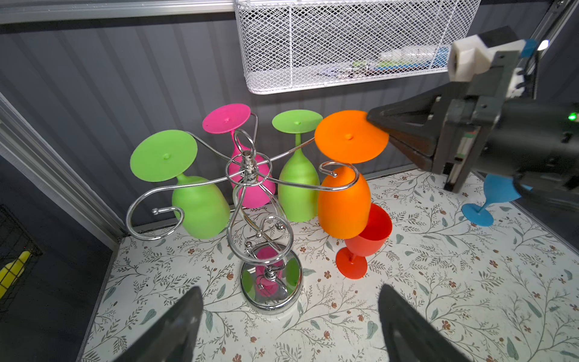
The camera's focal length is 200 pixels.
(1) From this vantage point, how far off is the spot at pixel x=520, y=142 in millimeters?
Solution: It's about 142 mm away.
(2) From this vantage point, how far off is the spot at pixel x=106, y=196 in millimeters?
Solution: It's about 517 mm away.
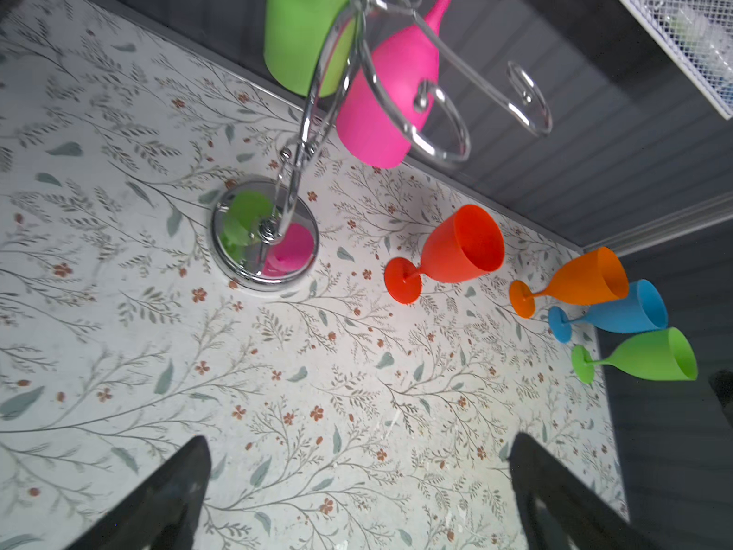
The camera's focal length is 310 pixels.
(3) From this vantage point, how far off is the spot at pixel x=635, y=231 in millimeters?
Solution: It's about 768 mm away.
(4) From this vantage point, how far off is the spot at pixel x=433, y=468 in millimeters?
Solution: It's about 447 mm away.
